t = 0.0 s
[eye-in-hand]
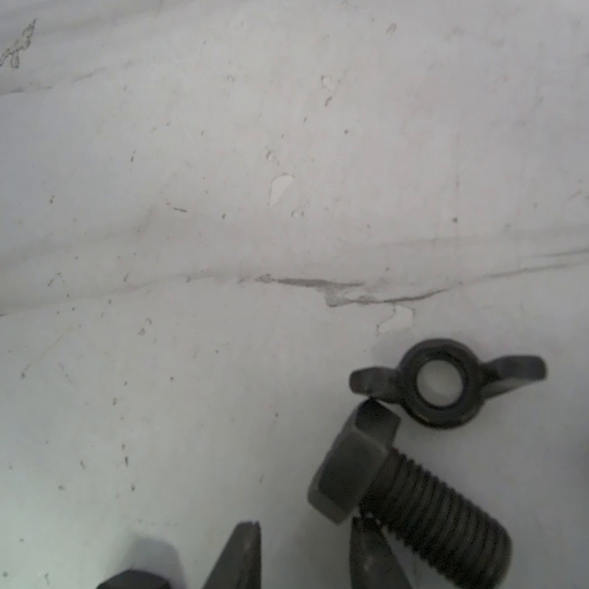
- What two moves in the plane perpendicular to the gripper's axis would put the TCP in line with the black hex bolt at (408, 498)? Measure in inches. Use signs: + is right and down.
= +0.9, -0.6
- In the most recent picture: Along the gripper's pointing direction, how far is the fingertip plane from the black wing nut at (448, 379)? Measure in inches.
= 0.8
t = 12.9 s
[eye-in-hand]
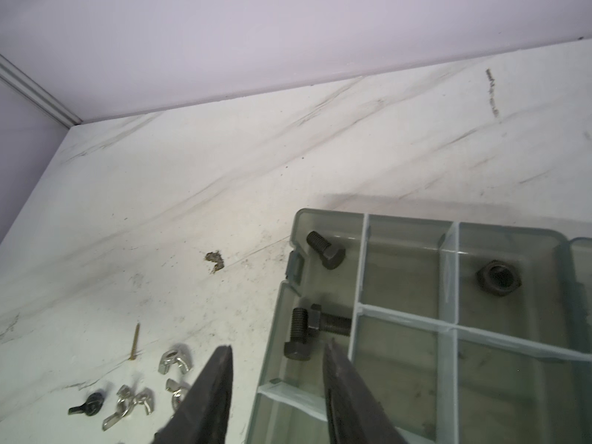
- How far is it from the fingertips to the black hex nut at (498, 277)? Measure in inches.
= 8.2
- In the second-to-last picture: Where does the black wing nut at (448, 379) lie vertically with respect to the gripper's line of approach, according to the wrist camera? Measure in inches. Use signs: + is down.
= -1.1
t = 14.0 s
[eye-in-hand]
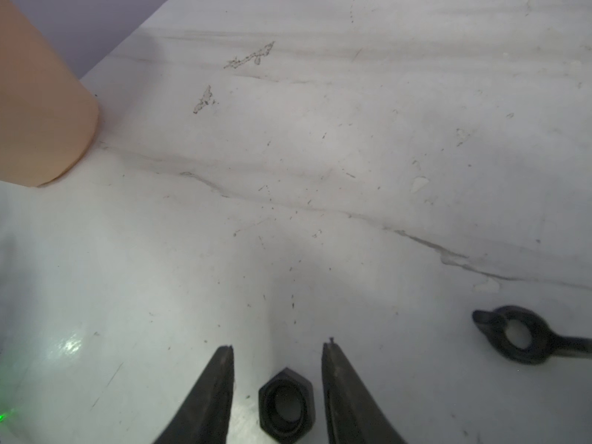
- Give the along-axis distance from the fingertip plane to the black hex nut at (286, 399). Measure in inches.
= 0.3
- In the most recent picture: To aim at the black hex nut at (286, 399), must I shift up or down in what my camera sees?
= down
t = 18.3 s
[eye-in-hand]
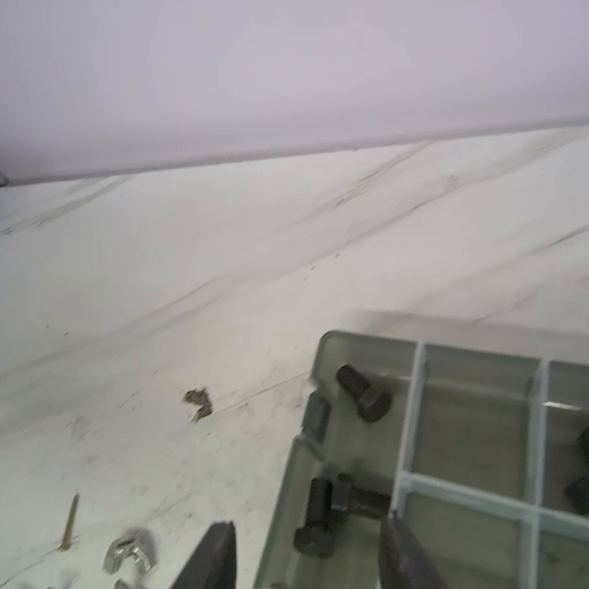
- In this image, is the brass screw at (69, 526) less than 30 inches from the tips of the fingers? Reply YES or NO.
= YES
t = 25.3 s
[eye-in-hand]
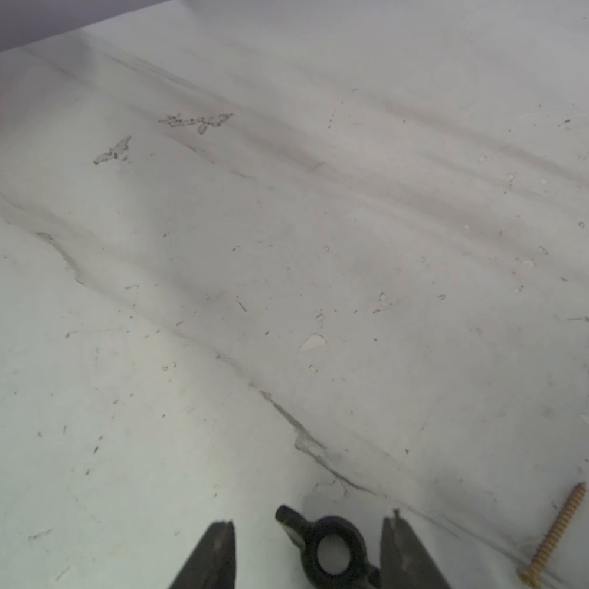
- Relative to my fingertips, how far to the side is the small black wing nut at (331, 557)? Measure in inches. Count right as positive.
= +0.4
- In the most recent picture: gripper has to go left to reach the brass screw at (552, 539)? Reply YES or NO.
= NO
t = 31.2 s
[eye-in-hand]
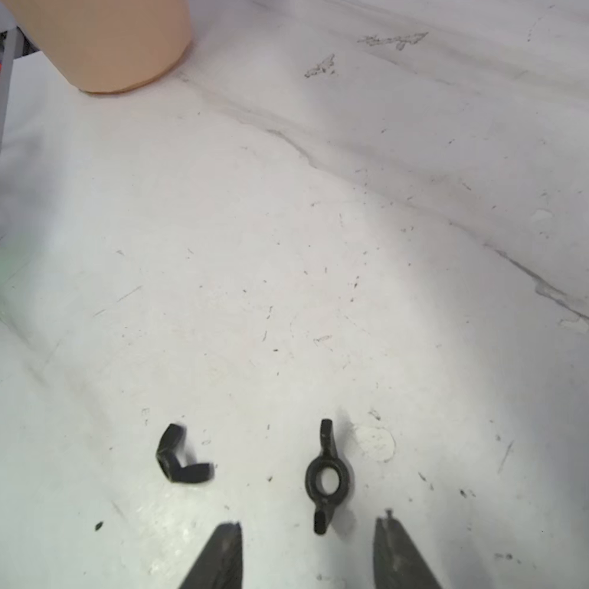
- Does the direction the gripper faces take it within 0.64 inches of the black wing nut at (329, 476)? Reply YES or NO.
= NO
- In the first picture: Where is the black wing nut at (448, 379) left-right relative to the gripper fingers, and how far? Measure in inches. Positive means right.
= +1.5
